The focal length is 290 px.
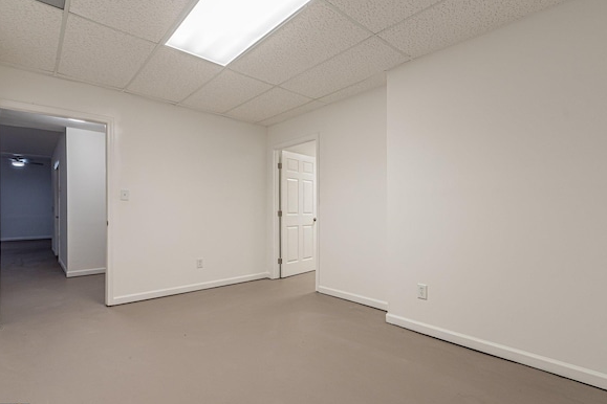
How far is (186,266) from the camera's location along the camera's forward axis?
372 centimetres

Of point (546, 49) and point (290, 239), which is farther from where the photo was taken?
point (290, 239)

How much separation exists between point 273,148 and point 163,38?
2.40 meters

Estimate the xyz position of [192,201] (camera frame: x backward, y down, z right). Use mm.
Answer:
(-3803, -6, -1469)

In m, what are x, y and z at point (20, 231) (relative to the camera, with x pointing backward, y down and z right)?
(-9.20, 0.97, -9.14)

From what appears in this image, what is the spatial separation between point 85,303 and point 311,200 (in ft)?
11.2

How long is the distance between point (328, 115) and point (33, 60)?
2934 millimetres

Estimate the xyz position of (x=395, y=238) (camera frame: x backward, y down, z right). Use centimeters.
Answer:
(-271, 34, 86)

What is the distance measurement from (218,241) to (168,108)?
72.9 inches

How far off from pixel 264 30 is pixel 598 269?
2.69m

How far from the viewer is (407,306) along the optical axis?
2.62 m

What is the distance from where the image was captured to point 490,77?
2192 millimetres

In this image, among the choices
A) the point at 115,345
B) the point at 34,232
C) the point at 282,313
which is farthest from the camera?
the point at 34,232

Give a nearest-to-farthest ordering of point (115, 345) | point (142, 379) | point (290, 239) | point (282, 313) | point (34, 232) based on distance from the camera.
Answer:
point (142, 379) → point (115, 345) → point (282, 313) → point (290, 239) → point (34, 232)

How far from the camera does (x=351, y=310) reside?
10.2 ft

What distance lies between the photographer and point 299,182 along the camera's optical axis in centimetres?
484

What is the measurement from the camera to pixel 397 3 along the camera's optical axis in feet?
6.09

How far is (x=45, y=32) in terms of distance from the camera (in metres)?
2.14

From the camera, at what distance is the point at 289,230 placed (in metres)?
4.66

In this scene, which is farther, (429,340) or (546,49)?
(429,340)

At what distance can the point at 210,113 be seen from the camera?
398cm

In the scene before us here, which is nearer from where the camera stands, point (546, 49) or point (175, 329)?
point (546, 49)

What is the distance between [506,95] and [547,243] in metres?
1.06
